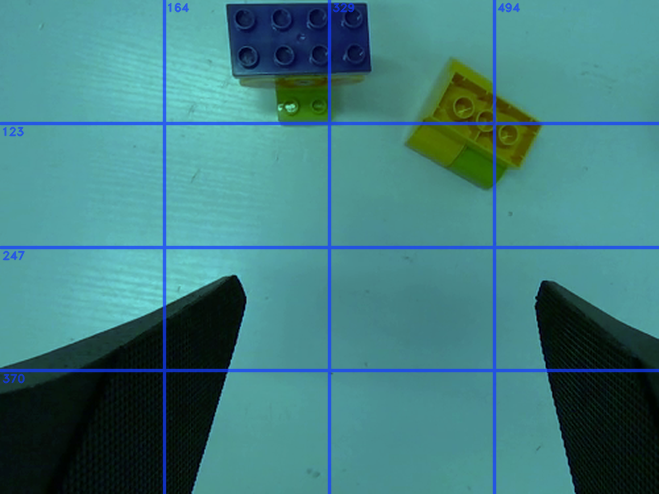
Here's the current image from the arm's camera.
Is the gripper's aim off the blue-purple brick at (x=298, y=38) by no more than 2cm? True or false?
False.
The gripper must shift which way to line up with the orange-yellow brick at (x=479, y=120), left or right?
Right.
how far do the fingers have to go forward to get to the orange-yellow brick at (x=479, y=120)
16.7cm.
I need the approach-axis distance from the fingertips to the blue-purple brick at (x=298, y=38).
13.1cm.
